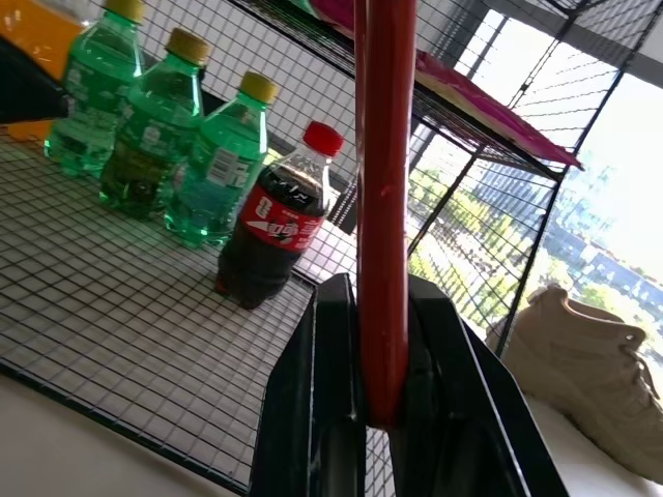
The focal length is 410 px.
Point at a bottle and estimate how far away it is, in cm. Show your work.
Pixel: (286, 206)
Edge pixels: (237, 299), (329, 126)
Size in the image = √((329 − 237)² + (299 − 126)²) = 196 px
Physical size ≈ 15.1 cm
Distance = focal length × physical size ÷ size in the image = 410 × 15.1 ÷ 196 = 31.6 cm
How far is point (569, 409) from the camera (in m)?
0.466
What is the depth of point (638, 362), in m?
0.425
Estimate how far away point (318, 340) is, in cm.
6.9
